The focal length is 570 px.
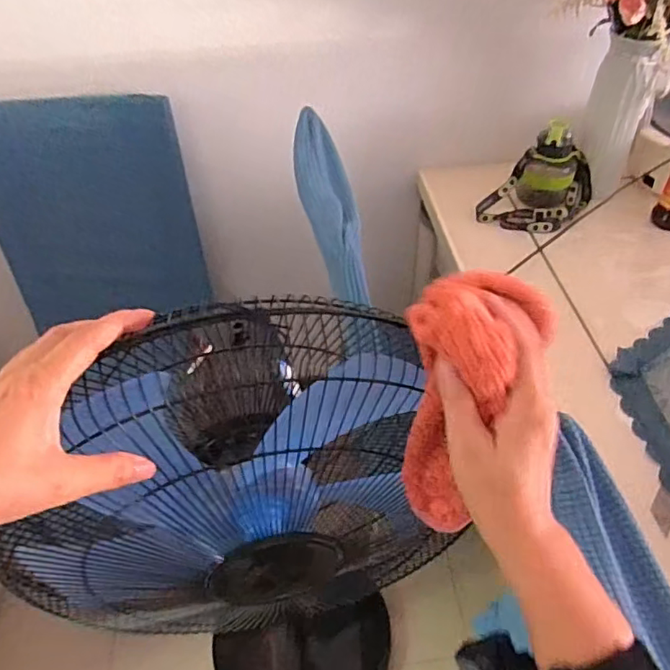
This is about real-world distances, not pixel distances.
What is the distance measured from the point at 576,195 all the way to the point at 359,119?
0.480 m

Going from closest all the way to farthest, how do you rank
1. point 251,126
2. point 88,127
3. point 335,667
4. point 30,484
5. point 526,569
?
point 30,484 → point 526,569 → point 88,127 → point 251,126 → point 335,667

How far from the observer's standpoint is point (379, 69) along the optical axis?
3.920 ft

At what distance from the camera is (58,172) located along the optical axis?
110.5 centimetres

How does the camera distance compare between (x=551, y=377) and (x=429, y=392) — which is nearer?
(x=429, y=392)

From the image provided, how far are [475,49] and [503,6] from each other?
88 millimetres

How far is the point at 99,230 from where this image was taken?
45.84 inches

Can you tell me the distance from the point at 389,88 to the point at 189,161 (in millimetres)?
443

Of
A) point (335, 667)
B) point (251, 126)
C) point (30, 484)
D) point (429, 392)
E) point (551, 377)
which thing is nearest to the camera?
point (30, 484)

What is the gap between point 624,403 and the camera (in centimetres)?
81.5

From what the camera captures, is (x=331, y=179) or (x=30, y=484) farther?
(x=331, y=179)

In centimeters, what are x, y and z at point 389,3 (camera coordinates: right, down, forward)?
(10.4, -61.9, 111.5)

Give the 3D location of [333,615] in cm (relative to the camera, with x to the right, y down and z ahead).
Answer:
(-0.2, 77.2, 152.9)

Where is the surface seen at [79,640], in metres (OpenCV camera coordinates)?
(-0.569, 0.685, 1.266)

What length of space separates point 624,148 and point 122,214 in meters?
0.985

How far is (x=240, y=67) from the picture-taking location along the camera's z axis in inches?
45.42

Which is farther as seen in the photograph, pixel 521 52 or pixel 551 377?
pixel 521 52

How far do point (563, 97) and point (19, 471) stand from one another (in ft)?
3.833

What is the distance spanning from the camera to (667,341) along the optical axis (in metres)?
0.873

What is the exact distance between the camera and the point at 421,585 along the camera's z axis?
128.3 cm

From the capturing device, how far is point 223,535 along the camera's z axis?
0.450 meters

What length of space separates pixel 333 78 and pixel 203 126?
282 mm

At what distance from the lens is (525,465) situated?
32.2cm
